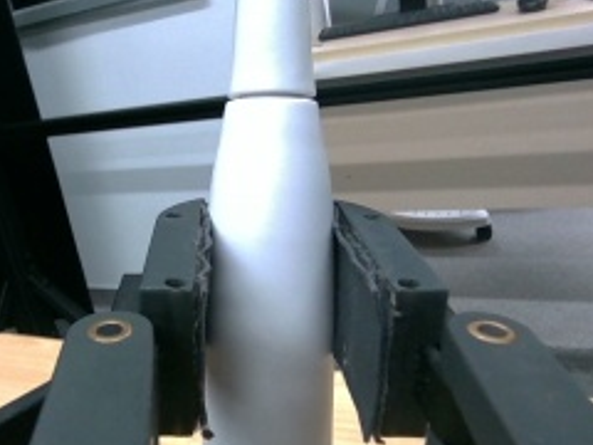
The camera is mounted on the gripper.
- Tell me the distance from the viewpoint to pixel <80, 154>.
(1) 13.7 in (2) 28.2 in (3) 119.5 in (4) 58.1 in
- 4
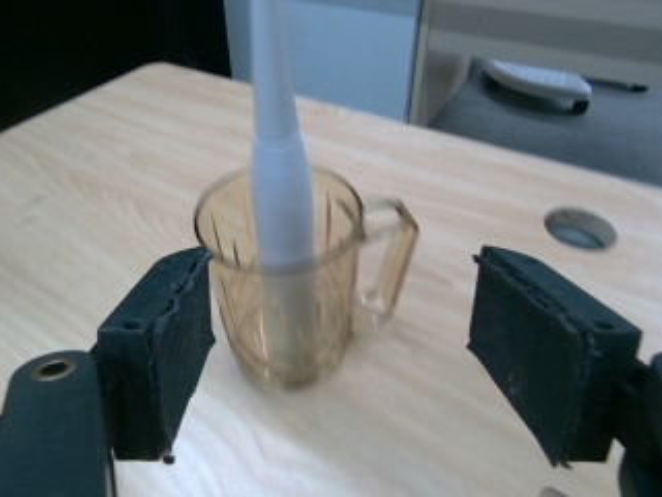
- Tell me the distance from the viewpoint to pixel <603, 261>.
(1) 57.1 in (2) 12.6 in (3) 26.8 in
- 2
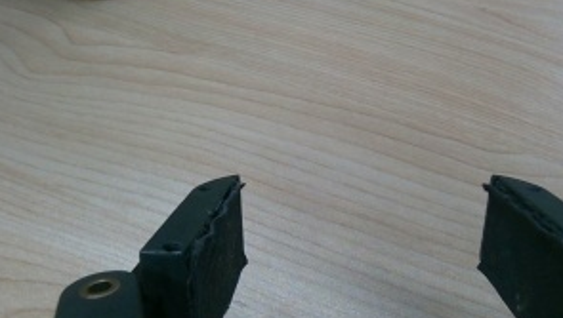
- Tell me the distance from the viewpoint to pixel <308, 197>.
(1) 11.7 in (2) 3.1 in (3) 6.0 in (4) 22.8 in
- 3
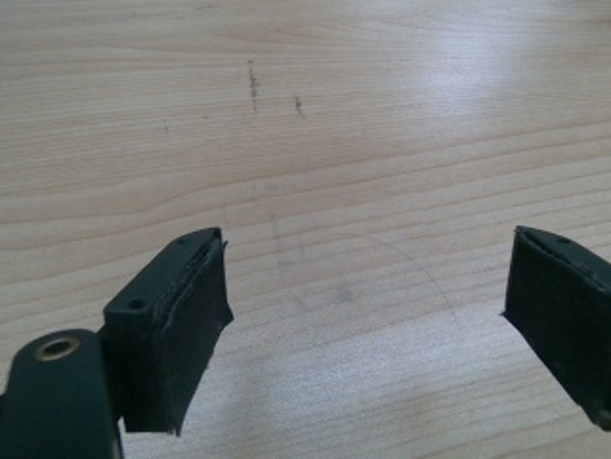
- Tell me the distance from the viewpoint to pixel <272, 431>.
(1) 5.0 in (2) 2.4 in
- 1
